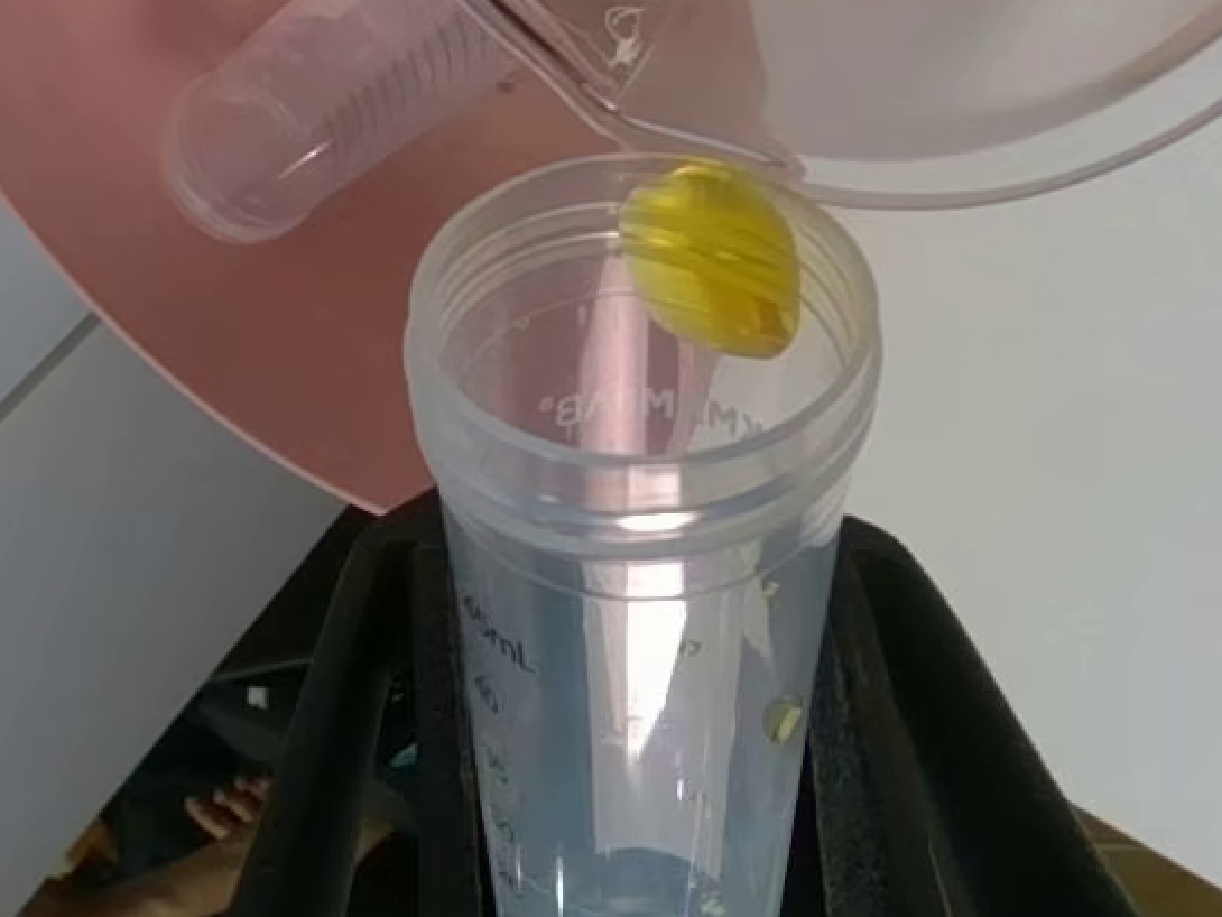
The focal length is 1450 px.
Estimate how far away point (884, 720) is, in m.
0.101
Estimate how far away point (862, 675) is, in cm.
10.7
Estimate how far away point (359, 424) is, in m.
0.276
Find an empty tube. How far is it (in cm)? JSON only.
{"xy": [326, 102], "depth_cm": 23.8}
